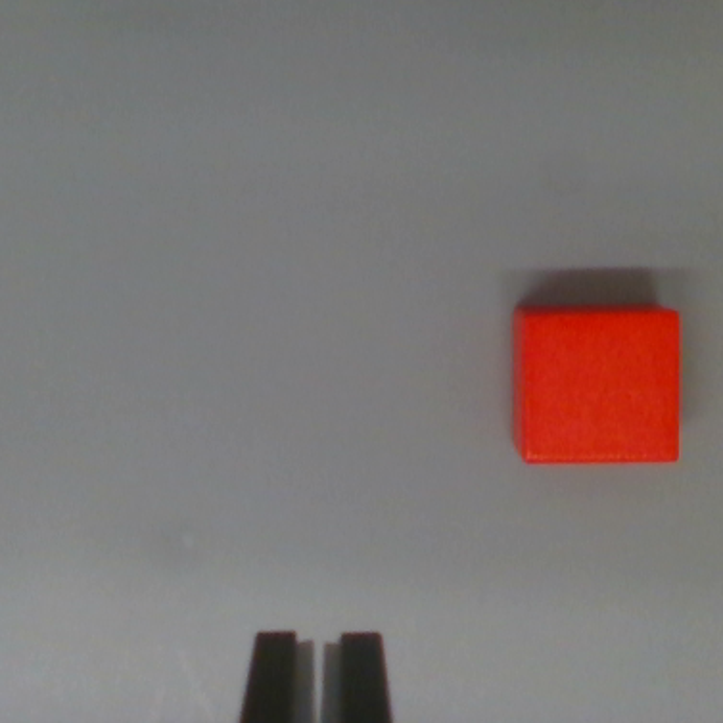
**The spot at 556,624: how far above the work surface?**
0.0 centimeters.

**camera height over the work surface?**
35.7 centimeters.

